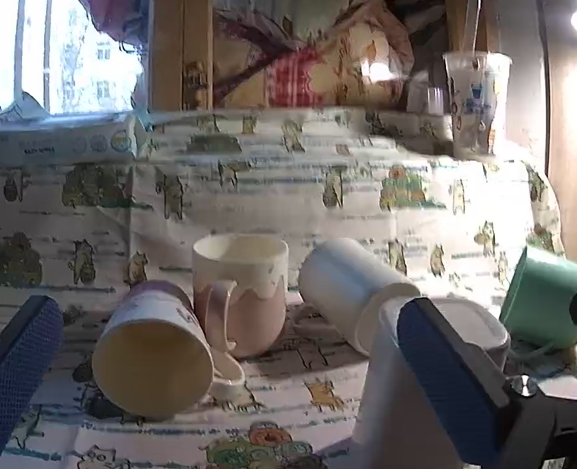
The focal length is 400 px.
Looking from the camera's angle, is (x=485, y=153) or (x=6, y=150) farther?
(x=485, y=153)

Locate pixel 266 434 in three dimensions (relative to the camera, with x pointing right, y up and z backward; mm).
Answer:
(-10, -132, -240)

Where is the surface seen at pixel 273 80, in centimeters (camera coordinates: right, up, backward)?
(-2.1, 25.2, -61.9)

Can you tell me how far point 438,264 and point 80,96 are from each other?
5.400 ft

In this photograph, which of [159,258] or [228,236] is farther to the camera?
[159,258]

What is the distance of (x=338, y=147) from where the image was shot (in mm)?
573

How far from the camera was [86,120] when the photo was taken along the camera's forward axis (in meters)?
0.42

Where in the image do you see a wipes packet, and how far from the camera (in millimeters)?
(60, 143), 390 millimeters

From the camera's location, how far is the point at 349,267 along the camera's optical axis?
14.06 inches

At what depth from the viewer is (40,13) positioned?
4.493 feet

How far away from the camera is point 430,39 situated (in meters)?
0.77

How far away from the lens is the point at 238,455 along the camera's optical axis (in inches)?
8.63

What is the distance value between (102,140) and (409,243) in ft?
1.34

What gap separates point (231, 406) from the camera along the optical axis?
267mm

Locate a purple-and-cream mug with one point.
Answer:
[157, 353]

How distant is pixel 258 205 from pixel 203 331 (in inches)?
8.40

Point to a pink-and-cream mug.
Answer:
(242, 288)

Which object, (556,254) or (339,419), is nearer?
(339,419)

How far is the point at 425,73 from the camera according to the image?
808 millimetres

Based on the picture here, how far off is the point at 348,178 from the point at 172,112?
283mm
